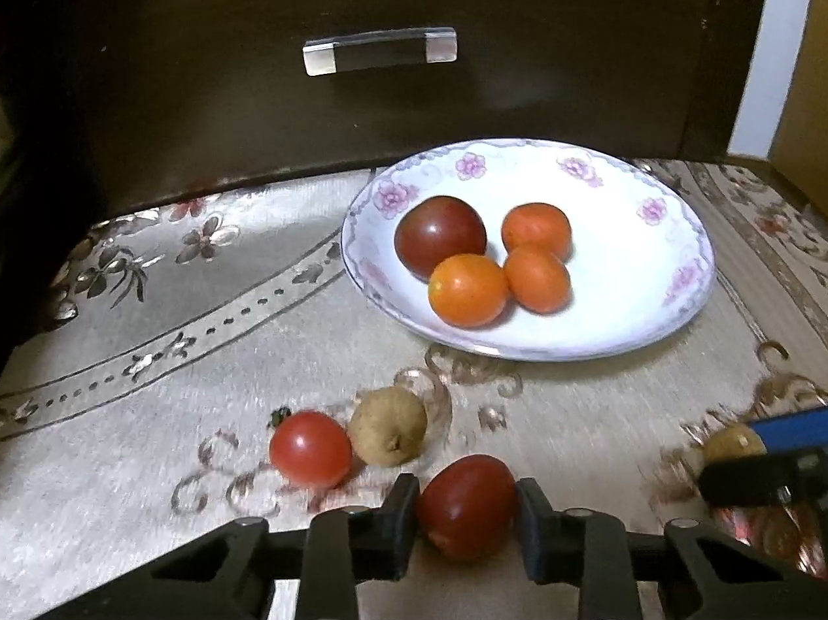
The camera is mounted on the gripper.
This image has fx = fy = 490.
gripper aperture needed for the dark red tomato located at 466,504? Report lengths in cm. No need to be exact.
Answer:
3 cm
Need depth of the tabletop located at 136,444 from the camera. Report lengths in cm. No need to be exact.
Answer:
The depth is 18 cm.
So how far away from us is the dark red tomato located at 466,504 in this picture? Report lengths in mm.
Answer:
I'd estimate 134 mm.
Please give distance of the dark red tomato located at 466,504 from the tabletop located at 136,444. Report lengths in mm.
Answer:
The distance is about 153 mm.
